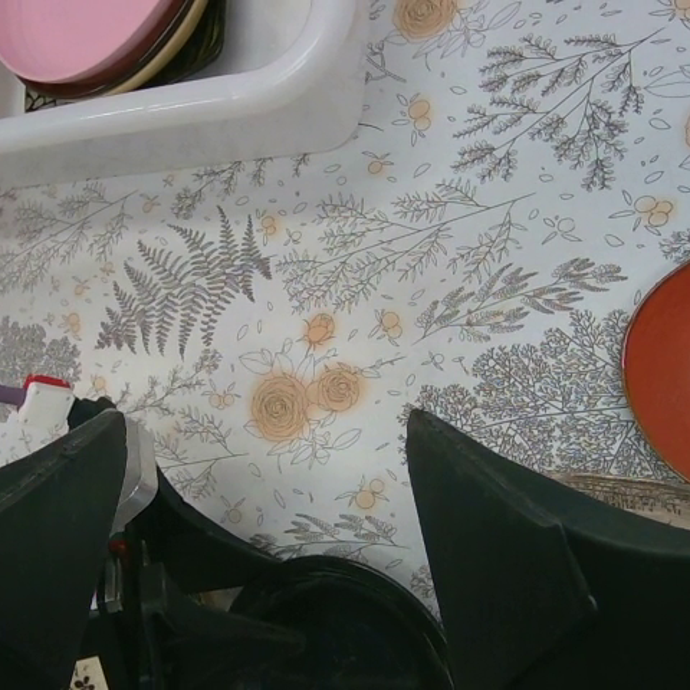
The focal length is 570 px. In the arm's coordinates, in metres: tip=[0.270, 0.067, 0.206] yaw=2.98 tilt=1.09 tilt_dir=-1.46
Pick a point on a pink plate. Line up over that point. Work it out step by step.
Pink plate: pixel (55, 42)
Going straight down, the gripper lands at: (424, 431)
Gap right in the image ≈ -0.249 m
Gap up in the image ≈ 0.288 m
Image right, in the arm's axes = (cos(yaw), sin(yaw)) = (cos(2.98), sin(2.98)) = (-0.987, 0.161)
Image up, in the arm's axes = (-sin(yaw), cos(yaw)) = (-0.161, -0.987)
Move = gap right × image right + gap up × image up = -0.249 × (-0.987, 0.161) + 0.288 × (-0.161, -0.987) = (0.199, -0.324) m
New position = tip + move = (0.270, 0.067) + (0.199, -0.324) = (0.469, -0.257) m
Length of the move = √(0.199² + (-0.324)²) = 0.380 m
Already lined up (within 0.02 m)? 0.380 ≥ 0.02, so no
